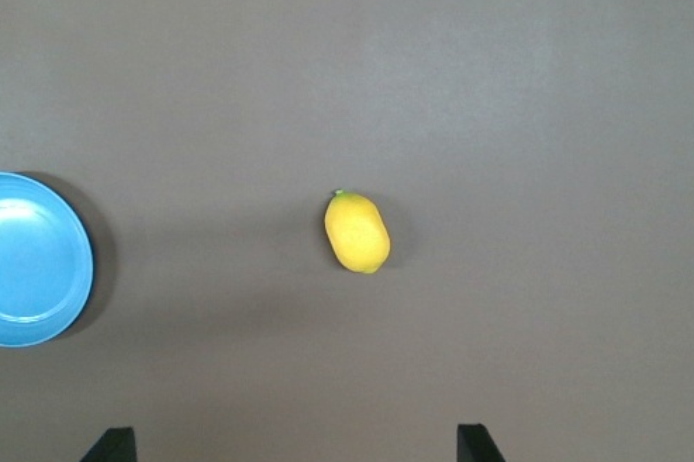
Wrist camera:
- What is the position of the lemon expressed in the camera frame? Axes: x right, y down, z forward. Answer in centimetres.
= (2.3, -0.2, 54.9)
